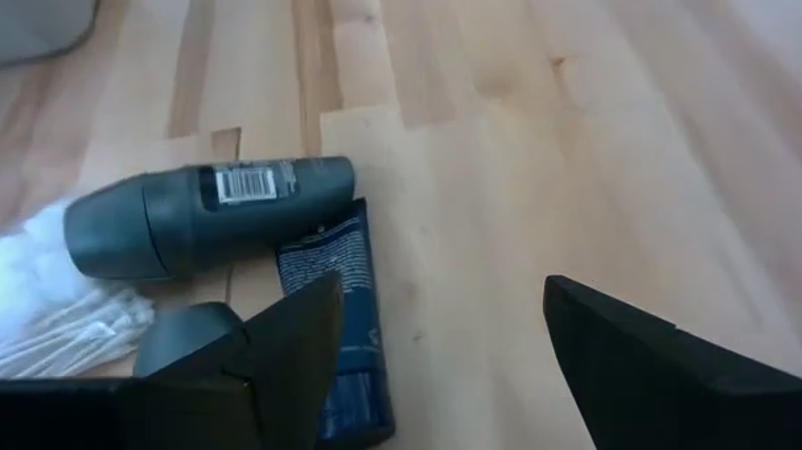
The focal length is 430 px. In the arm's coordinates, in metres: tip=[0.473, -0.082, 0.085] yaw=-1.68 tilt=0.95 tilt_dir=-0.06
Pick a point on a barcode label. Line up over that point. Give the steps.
Barcode label: pixel (247, 184)
Going straight down, the gripper lands at: (443, 363)
Offset right in the image ≈ -0.076 m
Offset up in the image ≈ 0.063 m
Image right, in the arm's axes = (cos(yaw), sin(yaw)) = (cos(-1.68), sin(-1.68)) = (-0.109, -0.994)
Image up, in the arm's axes = (-sin(yaw), cos(yaw)) = (0.994, -0.109)
Move = offset right × image right + offset up × image up = -0.076 × (-0.109, -0.994) + 0.063 × (0.994, -0.109) = (0.071, 0.069) m
Target = tip + move = (0.473, -0.082) + (0.071, 0.069) = (0.544, -0.013) m
Distance to move = √(0.071² + 0.069²) = 0.099 m
Lined up to begin with (within 0.02 m)? 0.099 ≥ 0.02, so no
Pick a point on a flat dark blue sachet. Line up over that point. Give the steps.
Flat dark blue sachet: pixel (360, 313)
Going straight down, the gripper lands at: (443, 363)
Offset right in the image ≈ -0.030 m
Offset up in the image ≈ 0.013 m
Image right, in the arm's axes = (cos(yaw), sin(yaw)) = (cos(-1.68), sin(-1.68)) = (-0.109, -0.994)
Image up, in the arm's axes = (-sin(yaw), cos(yaw)) = (0.994, -0.109)
Move = offset right × image right + offset up × image up = -0.030 × (-0.109, -0.994) + 0.013 × (0.994, -0.109) = (0.016, 0.028) m
Target = tip + move = (0.473, -0.082) + (0.016, 0.028) = (0.489, -0.054) m
Distance to move = √(0.016² + 0.028²) = 0.032 m
Lined up to begin with (within 0.02 m)? 0.032 ≥ 0.02, so no
